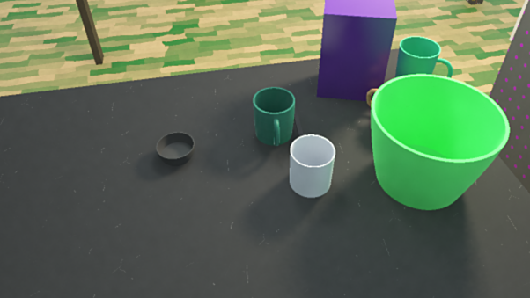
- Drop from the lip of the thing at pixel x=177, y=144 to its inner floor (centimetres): 2.4 centimeters
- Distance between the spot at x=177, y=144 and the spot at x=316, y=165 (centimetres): 28.7 centimeters
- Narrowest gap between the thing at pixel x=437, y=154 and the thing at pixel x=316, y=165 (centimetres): 6.9 centimeters
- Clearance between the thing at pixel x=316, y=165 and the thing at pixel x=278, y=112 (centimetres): 4.7 centimeters
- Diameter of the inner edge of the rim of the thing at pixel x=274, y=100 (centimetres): 7.8 centimeters
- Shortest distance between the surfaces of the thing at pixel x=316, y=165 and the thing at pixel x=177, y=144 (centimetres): 19.5 centimeters
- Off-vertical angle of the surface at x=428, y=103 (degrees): 10°
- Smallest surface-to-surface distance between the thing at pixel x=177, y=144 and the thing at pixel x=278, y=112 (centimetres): 12.8 centimeters
